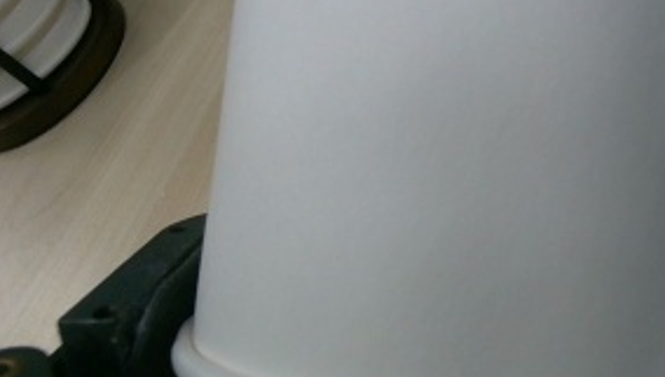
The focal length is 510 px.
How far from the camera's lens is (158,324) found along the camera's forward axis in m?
0.070

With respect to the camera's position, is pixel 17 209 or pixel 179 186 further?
pixel 17 209

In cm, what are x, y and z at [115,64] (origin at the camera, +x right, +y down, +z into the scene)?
(-10.3, -6.0, 26.1)

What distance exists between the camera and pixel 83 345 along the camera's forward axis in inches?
2.52

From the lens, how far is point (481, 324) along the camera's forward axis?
4.6cm

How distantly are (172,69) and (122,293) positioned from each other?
18.8cm

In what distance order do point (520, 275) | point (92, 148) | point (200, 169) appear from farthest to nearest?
point (92, 148) → point (200, 169) → point (520, 275)

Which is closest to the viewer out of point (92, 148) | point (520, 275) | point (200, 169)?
point (520, 275)

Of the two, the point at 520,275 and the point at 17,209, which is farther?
the point at 17,209

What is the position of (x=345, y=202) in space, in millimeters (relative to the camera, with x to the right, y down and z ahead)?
(1, 1, 51)

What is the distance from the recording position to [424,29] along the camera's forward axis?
4.8cm

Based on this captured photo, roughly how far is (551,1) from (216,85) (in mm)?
188

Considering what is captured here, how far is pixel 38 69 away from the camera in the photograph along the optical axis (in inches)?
9.66

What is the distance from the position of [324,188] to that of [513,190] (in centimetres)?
1.9

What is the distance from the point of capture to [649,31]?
4.8 cm

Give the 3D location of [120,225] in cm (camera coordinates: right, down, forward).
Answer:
(-7.8, 1.4, 20.1)

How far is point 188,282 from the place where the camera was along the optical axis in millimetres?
76

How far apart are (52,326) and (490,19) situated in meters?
0.192

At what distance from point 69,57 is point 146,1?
5.2 centimetres

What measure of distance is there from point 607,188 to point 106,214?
0.648 feet

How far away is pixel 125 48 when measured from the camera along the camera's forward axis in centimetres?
26.6

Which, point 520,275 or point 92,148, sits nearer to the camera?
point 520,275

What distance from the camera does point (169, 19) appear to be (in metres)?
0.261
